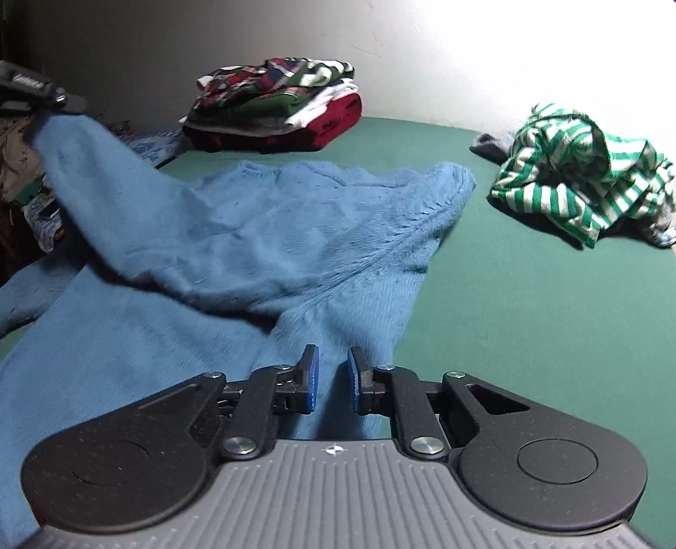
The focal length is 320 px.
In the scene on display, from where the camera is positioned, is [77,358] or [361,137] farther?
[361,137]

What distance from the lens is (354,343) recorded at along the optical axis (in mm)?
151

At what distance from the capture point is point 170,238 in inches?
10.48

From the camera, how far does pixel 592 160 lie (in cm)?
22.7

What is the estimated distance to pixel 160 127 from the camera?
0.81m

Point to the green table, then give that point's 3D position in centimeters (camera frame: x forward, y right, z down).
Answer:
(531, 304), at (20.8, 14.4, 2.2)

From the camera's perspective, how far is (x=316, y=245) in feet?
0.86

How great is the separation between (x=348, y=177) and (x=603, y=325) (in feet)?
0.96

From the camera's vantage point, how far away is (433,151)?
1.353 feet

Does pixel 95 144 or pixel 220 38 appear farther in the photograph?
pixel 220 38

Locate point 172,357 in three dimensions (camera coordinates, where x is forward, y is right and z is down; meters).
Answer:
(0.190, -0.112, 0.056)

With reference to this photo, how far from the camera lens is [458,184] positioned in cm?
24.7

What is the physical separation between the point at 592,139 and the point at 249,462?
13.74 inches

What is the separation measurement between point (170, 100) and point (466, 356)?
95.4 centimetres

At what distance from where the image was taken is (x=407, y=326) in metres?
0.21

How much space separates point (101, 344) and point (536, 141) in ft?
1.44

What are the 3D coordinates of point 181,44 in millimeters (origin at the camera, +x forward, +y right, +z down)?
(587, -399, -589)

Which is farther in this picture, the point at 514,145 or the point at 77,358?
the point at 514,145
